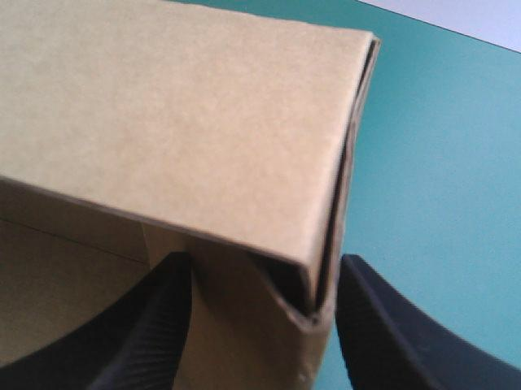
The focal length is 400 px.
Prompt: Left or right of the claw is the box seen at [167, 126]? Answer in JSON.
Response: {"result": "left"}

